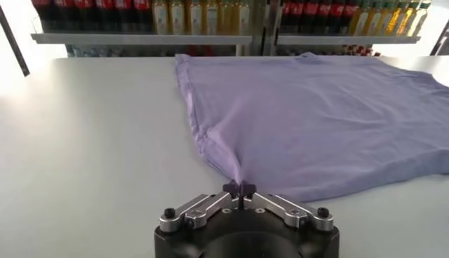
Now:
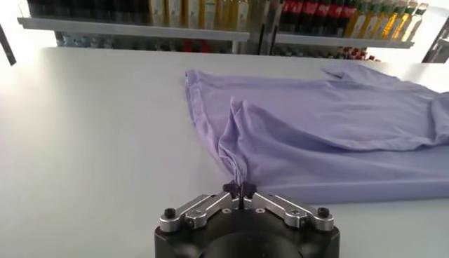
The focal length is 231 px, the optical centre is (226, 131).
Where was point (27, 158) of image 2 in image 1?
[40, 156]
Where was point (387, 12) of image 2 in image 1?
[390, 7]
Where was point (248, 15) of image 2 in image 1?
[249, 19]
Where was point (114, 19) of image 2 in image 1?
[120, 30]
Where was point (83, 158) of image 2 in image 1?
[90, 154]
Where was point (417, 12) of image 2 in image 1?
[421, 7]
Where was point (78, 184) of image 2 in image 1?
[85, 178]
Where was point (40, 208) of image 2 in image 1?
[51, 199]
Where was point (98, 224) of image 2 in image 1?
[103, 212]
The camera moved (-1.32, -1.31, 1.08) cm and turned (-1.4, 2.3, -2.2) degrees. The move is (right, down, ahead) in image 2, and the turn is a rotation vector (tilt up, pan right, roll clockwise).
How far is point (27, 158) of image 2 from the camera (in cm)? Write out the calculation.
Match in image 1: (40, 156)
Lens distortion: small
Corrected for the turn = (40, 156) rotated by (1.4, -2.3, 2.2) degrees = (24, 143)
Parallax in y = 143 - 158 = -15 px
Pixels from centre = 143 - 131 = 12 px
Depth = (focal length * move down - pixels from centre * move ahead) / parallax = (231 * (-1.31) - 12 * 1.08) / (-15) = (-302.61 - 12.96) / (-15) = -315.57 / (-15) = 21.0 cm
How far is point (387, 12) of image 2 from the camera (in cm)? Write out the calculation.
Match in image 1: (390, 7)
Lens distortion: small
Corrected for the turn = (390, 7) rotated by (1.4, -2.3, 2.2) degrees = (383, 9)
Parallax in x = 383 - 387 = -4 px, too small to triangulate
Depth: about 114.0 cm
